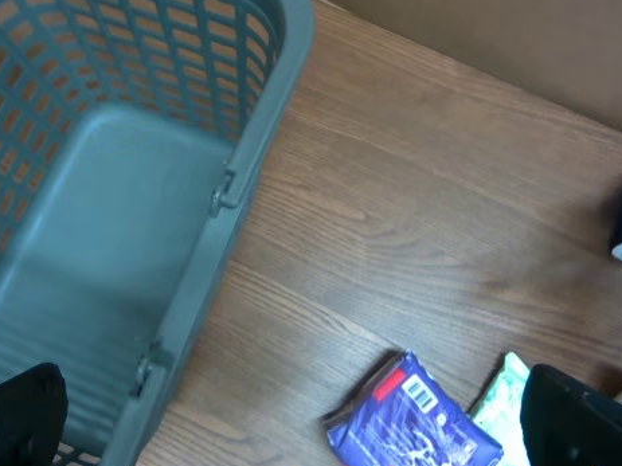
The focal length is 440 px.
Operator: Can you tell how far the surface at [261, 210] is from the camera? Answer in mm.
Robot: 528mm
Operator: What's the range from the camera to the surface at [534, 344]? Answer in mm.
Robot: 511mm
Operator: distance from camera to the surface at [173, 165]? Answer in mm.
Robot: 510mm
Operator: Checking: how far is the surface at [167, 416] from my camera right now? Answer in mm.
Robot: 465mm
Operator: If you stretched a string from the surface at [173, 165] straight to the surface at [306, 235], how long would it be? Answer in mm.
Robot: 178mm
Operator: distance the surface at [362, 341] and the surface at [534, 344]
Answer in mm.
Robot: 198mm
Operator: What's the range from the camera to the surface at [362, 341]? Answer in mm.
Robot: 499mm
